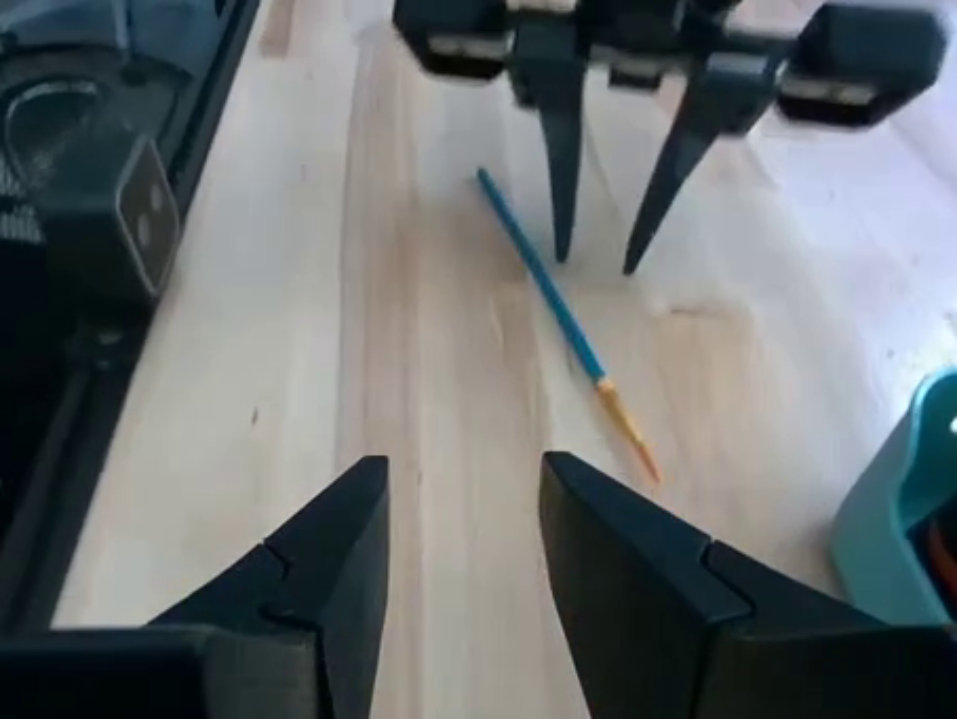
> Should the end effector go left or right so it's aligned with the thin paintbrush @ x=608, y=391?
My answer: right.
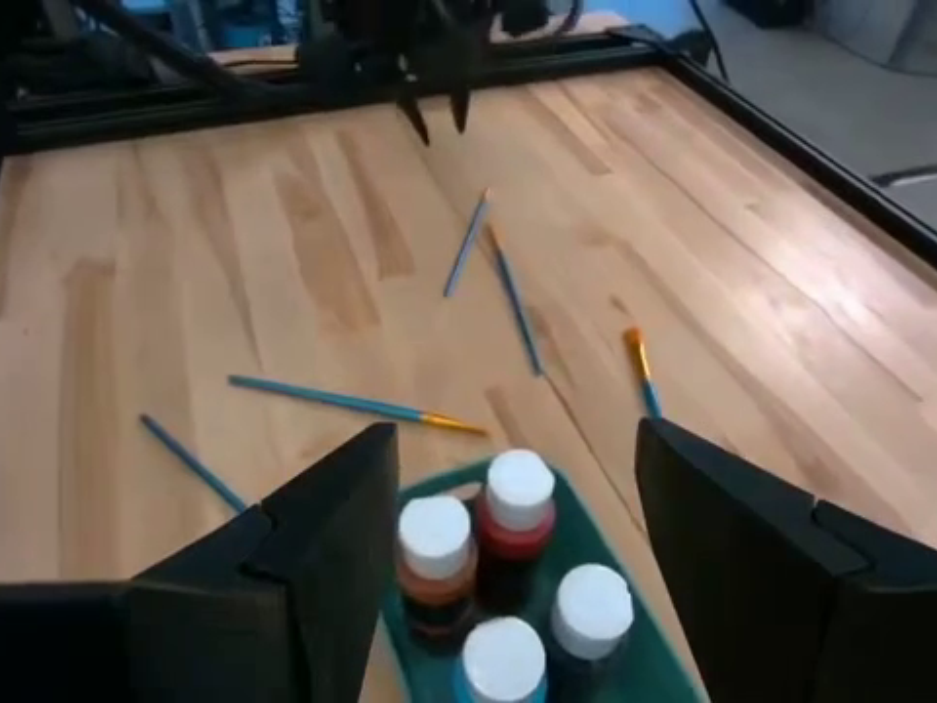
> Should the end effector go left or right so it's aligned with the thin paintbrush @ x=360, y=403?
My answer: left.
